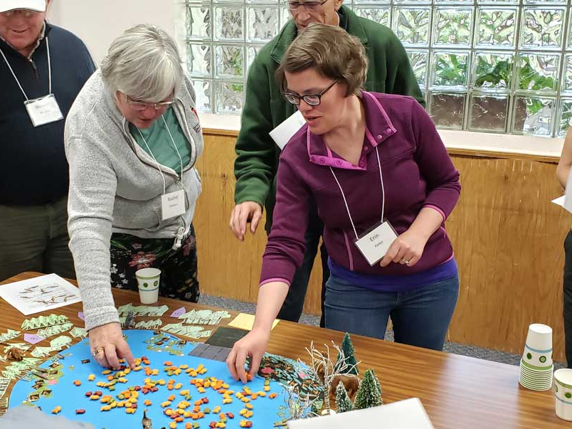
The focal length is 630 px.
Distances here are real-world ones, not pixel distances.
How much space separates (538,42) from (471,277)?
1.11 metres

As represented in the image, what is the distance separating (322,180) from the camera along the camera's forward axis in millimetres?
1637

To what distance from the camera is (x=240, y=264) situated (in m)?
3.52

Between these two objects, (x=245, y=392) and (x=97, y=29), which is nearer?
(x=245, y=392)

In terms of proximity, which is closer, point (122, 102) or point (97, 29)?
point (122, 102)

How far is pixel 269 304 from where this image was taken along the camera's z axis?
1.48 m

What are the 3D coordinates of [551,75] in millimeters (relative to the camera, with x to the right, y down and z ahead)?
(1171, -615, 2783)

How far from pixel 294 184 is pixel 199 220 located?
1946mm

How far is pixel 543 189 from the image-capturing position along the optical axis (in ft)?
9.19

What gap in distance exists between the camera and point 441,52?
2.92 metres

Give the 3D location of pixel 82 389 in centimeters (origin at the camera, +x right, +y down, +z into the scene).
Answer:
(-46, 39, 140)

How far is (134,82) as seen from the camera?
157 cm

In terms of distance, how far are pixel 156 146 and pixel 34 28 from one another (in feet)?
2.36

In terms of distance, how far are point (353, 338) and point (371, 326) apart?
0.37ft

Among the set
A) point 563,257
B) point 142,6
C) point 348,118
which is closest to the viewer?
point 348,118

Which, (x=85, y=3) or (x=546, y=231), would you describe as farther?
(x=85, y=3)

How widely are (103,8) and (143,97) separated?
2106 mm

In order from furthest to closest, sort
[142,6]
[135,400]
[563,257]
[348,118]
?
[142,6], [563,257], [348,118], [135,400]

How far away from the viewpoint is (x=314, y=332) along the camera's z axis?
5.37 ft

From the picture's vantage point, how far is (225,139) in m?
3.33

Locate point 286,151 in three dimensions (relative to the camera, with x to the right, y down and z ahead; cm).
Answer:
(0, -17, 168)

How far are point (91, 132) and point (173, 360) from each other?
63 centimetres

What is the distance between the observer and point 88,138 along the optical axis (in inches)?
64.5
